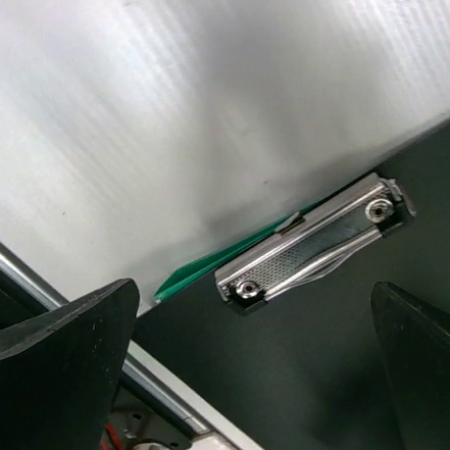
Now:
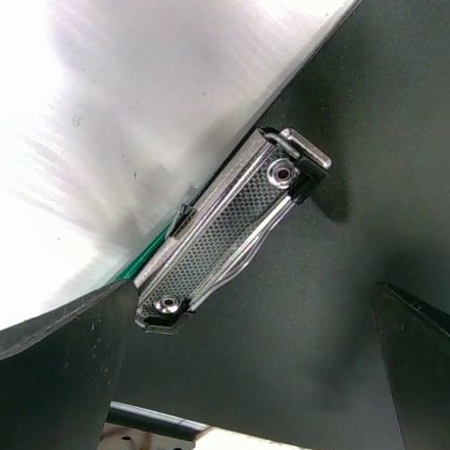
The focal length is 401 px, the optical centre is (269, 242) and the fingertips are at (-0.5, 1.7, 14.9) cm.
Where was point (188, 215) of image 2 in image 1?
[298, 221]
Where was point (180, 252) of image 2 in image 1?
[279, 248]
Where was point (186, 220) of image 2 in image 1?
[295, 224]
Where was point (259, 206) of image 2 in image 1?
[352, 231]
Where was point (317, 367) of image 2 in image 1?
[330, 390]
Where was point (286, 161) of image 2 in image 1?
[385, 202]
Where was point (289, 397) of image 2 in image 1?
[296, 415]
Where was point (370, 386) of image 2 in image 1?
[366, 425]
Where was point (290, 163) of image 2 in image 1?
[388, 204]
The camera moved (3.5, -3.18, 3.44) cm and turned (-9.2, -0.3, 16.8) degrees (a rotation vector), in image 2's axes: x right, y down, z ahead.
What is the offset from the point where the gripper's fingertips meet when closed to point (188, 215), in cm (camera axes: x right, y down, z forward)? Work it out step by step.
Same point in image 1: (298, 221)
Lens distortion: small
With the camera's turn undone = (298, 221) rotated by (9.2, 0.3, -16.8) degrees = (284, 148)
Shift in x = 284 - 188 = 96 px
Pixels from centre = 284 - 269 = 15 px
Depth = (focal length × move right - pixels from centre × move ahead) / shift = (401 × 3.5 - 15 × 3.44) / 96 = (1403.5 - 51.6) / 96 = 1351.9 / 96 = 14.1 cm
Right of the camera = (x - centre x) × depth / focal length = (188 - 269) × 14.1 / 401 = -2.8 cm
Down from the camera = (y - centre y) × depth / focal length = (215 - 242) × 14.1 / 401 = -0.9 cm
Offset = (right, down, depth) - fingertips = (-2.8, -0.9, 14.1) - (-0.5, 1.7, 14.9) = (-2.3, -2.6, -0.8) cm
Is that point where the fingertips would close? no
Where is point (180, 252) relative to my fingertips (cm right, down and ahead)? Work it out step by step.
Same point in image 1: (279, 248)
Lens distortion: small
With the camera's turn undone = (279, 248) rotated by (9.2, 0.3, -16.8) degrees = (273, 181)
Shift in x = 273 - 180 = 93 px
Pixels from centre = 273 - 269 = 4 px
Depth = (focal length × move right - pixels from centre × move ahead) / shift = (401 × 3.5 - 4 × 3.44) / 93 = (1403.5 - 13.76) / 93 = 1389.74 / 93 = 14.9 cm
Right of the camera = (x - centre x) × depth / focal length = (180 - 269) × 14.9 / 401 = -3.3 cm
Down from the camera = (y - centre y) × depth / focal length = (252 - 242) × 14.9 / 401 = 0.4 cm
Offset = (right, down, depth) - fingertips = (-3.3, 0.4, 14.9) - (-0.5, 1.7, 14.9) = (-2.8, -1.3, 0.0) cm
Is that point where the fingertips would close? maybe
